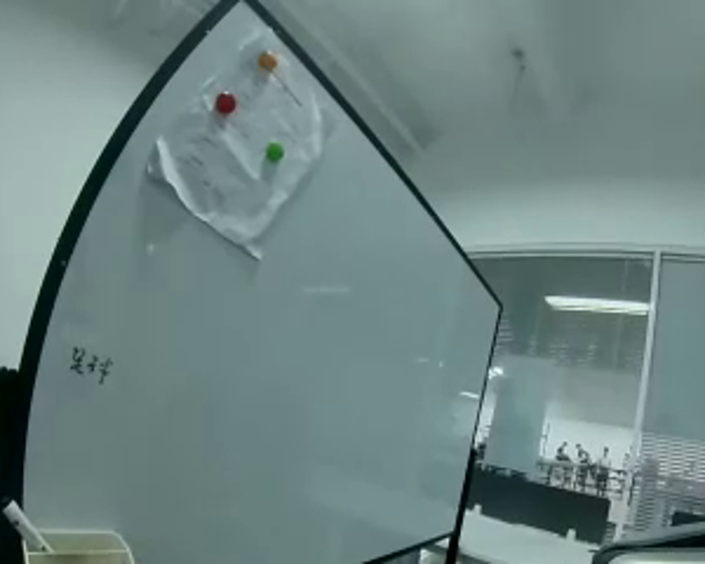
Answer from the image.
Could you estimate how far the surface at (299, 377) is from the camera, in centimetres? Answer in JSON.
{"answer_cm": 63.1}
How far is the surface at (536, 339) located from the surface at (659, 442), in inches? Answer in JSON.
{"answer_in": 35.0}
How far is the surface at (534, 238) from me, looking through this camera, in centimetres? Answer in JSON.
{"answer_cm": 206.2}
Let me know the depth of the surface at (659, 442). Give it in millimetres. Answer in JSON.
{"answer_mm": 1100}
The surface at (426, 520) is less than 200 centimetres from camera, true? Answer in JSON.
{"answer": true}
